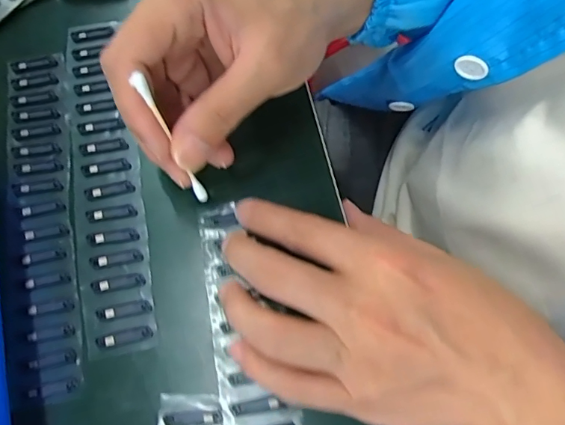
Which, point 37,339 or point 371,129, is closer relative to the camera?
point 37,339

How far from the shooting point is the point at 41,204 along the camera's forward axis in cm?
25.3

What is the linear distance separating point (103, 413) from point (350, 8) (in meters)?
0.24

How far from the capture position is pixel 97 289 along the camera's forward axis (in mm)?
238

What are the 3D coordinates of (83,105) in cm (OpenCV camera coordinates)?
(-11.8, -6.3, 27.2)

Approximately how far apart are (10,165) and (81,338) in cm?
10.8

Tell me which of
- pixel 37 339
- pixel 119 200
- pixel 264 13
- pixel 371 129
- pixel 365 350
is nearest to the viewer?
pixel 365 350

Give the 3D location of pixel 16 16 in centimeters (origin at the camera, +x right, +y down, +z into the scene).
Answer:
(-16.8, -12.4, 29.1)

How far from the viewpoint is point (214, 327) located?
23.1 cm

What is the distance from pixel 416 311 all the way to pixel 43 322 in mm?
183

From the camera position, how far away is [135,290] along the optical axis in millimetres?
238

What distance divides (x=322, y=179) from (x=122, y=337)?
0.14m

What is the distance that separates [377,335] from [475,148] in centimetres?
18.1

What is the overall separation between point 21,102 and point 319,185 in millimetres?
184

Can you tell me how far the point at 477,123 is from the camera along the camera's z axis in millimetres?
335

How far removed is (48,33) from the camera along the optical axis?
28.7 centimetres

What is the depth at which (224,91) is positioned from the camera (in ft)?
0.68

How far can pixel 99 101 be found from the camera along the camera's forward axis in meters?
0.27

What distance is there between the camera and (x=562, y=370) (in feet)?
0.61

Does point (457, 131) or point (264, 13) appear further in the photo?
point (457, 131)

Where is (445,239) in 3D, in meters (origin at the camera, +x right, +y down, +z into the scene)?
(0.106, 0.017, 0.299)

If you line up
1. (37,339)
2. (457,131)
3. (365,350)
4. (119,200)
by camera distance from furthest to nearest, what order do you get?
(457,131)
(119,200)
(37,339)
(365,350)

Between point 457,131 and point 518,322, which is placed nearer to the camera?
point 518,322
